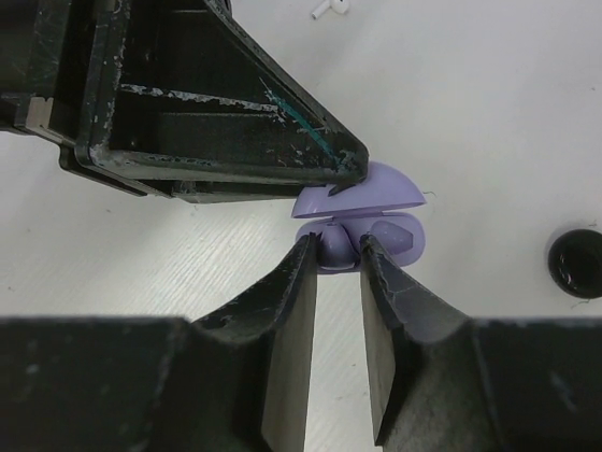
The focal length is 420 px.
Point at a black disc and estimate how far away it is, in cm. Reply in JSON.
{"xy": [584, 260], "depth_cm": 29.1}
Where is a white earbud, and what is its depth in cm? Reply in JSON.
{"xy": [338, 2], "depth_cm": 33.4}
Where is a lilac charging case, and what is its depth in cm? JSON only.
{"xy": [355, 212], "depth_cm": 14.3}
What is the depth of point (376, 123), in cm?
32.6
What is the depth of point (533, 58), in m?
0.33
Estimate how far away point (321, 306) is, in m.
0.30
